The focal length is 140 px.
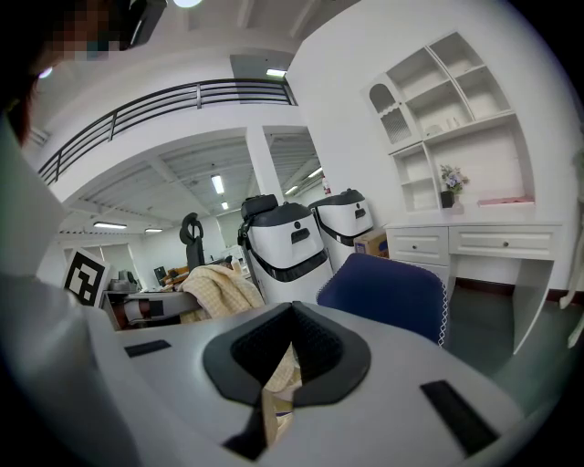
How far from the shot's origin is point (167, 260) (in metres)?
3.603

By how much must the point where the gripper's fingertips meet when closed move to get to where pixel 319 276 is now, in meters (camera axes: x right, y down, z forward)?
(0.201, 0.266, 0.875)

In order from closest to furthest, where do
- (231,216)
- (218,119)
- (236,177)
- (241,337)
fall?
(241,337) → (218,119) → (236,177) → (231,216)

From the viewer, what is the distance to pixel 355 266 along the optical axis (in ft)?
1.176

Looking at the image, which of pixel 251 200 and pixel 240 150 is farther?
pixel 240 150

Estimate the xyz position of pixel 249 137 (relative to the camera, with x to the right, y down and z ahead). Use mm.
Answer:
(-564, -1240, 1515)

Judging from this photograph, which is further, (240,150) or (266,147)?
(240,150)

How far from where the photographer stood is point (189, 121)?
1166mm

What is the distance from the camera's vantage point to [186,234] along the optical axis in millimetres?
625

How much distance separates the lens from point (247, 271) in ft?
5.199

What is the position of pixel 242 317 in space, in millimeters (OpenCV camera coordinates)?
(-32, 52, 75)

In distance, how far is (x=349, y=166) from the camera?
149.5cm

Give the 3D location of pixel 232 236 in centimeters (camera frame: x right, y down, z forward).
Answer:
(-227.1, 11.1, 485.3)

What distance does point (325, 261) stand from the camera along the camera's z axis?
3.464ft

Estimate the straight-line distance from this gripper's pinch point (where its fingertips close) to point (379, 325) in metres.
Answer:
0.071

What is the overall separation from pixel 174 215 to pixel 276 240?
4.843 m

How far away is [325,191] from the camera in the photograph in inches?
52.90

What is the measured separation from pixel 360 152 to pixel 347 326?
169.4 centimetres

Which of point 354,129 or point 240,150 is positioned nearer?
point 354,129

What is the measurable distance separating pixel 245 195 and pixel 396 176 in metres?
4.778

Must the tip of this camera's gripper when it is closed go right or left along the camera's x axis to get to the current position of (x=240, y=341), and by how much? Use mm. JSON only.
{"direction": "left", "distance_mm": 19}

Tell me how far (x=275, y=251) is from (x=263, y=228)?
0.166 meters

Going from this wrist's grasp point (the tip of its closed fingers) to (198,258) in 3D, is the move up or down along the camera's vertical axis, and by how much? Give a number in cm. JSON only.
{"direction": "down", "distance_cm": 6.7}

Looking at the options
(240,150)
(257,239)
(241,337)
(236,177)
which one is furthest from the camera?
(236,177)

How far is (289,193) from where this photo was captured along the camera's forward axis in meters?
5.218

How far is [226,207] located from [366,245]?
16.013 feet

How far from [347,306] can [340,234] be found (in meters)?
0.890
